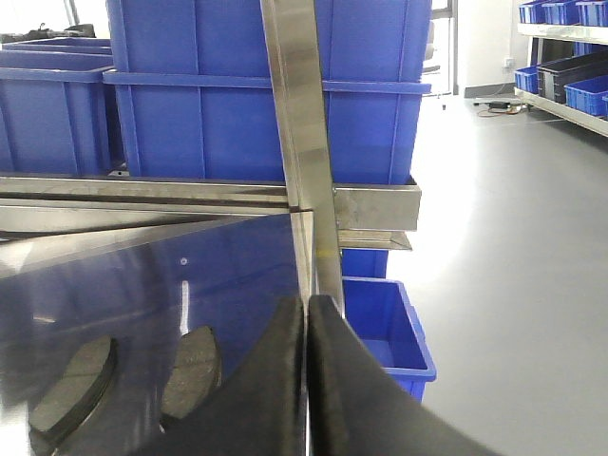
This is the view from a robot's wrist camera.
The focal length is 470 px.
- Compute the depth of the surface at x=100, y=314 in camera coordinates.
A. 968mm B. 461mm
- B.
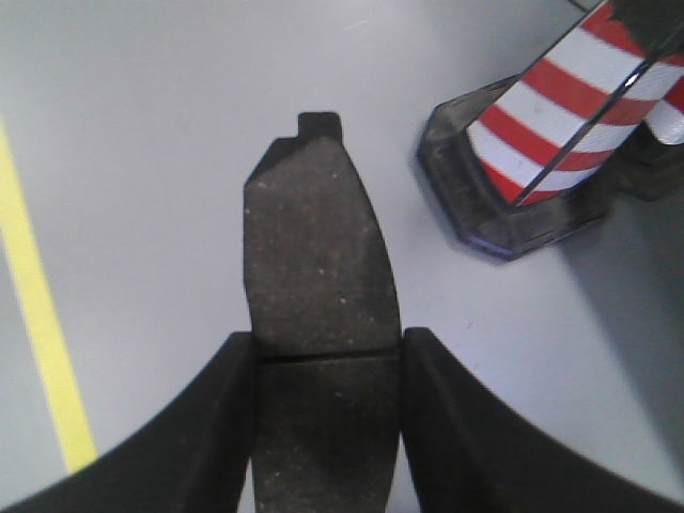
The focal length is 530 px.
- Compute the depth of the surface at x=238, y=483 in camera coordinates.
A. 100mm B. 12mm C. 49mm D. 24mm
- A.
